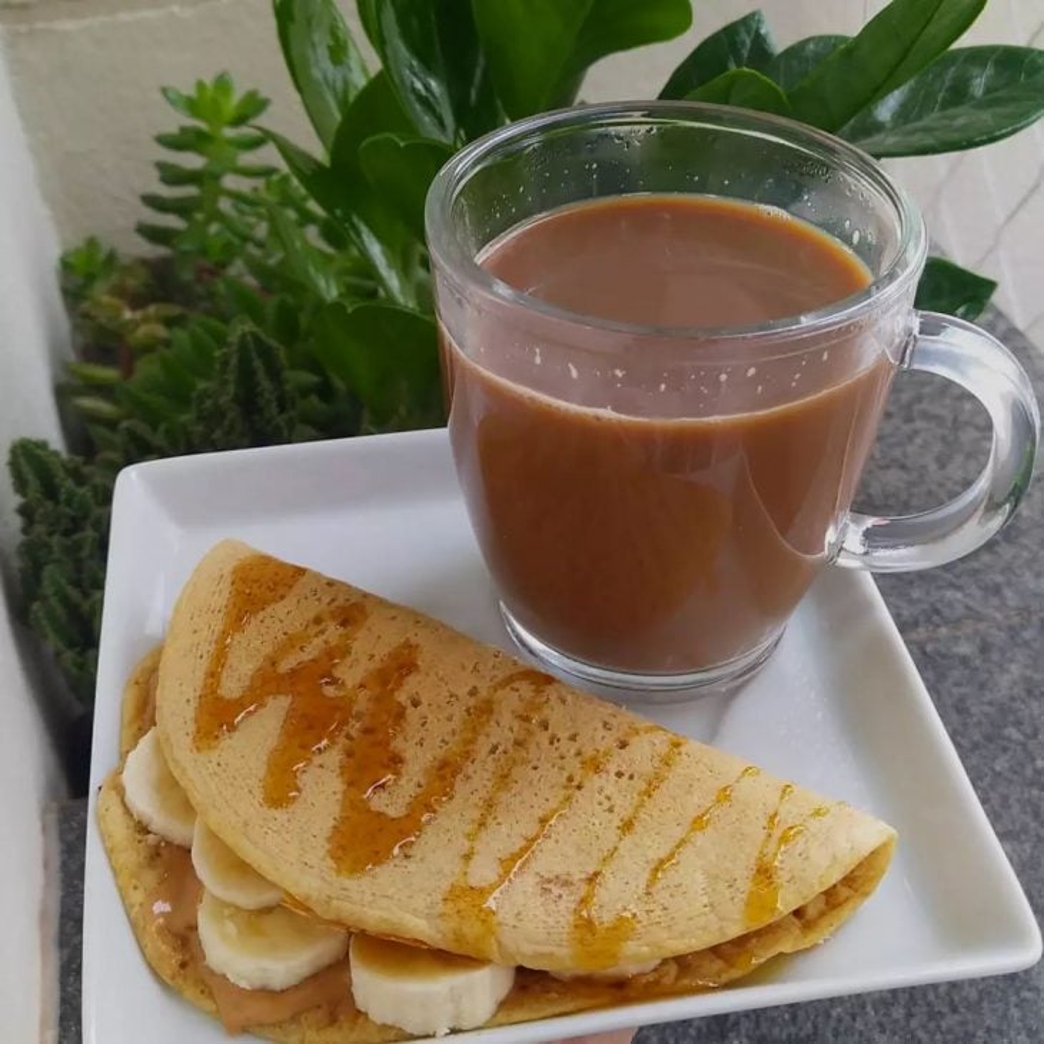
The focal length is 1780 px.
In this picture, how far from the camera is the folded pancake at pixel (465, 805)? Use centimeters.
33 cm.
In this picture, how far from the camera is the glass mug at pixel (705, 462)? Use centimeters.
33 cm.
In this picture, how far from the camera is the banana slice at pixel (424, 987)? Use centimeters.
30 cm.
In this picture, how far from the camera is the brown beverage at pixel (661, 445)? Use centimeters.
32 cm.
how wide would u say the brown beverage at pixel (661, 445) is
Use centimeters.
8 cm.
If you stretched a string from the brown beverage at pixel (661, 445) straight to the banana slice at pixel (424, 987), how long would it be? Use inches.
4 in.
